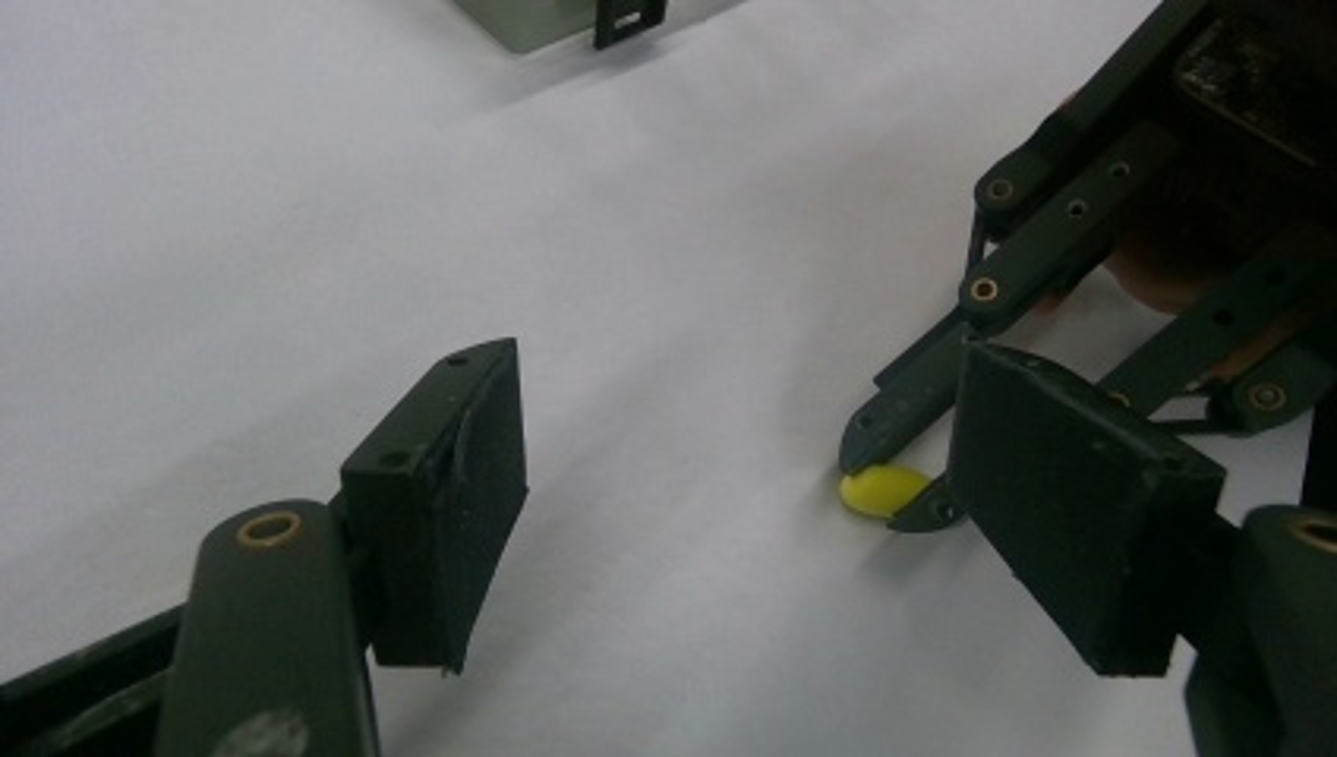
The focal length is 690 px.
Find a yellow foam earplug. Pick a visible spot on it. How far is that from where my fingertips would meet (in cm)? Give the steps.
Where the fingertips would meet: at (729, 390), depth ≈ 11.2 cm
Yellow foam earplug: at (884, 487), depth ≈ 15.3 cm
Forward = object depth − fingertip depth = 15.3 − 11.2 = 4.1 cm
Right of the fingertips ≈ 3.8 cm
Down from the fingertips ≈ 2.2 cm
Total distance = √(forward² + right² + down²) = √(4.1² + 3.8² + 2.2²) = 6.0 cm
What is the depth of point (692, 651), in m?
0.133
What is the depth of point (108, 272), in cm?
13.2
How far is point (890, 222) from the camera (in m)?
0.215
